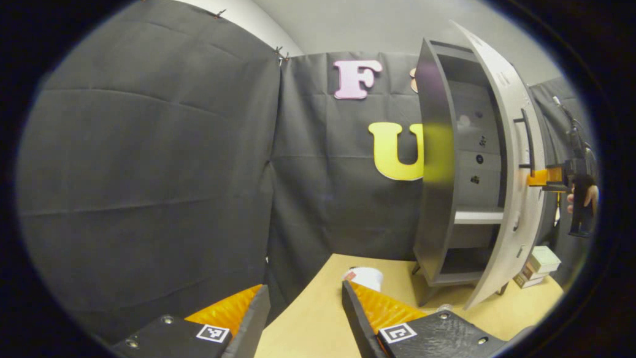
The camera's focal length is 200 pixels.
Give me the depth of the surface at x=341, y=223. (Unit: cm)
99.4 centimeters
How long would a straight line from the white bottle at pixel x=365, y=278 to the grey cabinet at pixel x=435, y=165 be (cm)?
48.1 centimeters
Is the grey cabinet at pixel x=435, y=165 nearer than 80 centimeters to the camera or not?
yep
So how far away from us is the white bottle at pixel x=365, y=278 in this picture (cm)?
54.5 centimeters
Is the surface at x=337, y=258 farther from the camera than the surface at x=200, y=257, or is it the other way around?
the surface at x=337, y=258
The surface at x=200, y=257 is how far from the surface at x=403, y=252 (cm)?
96.2 centimeters
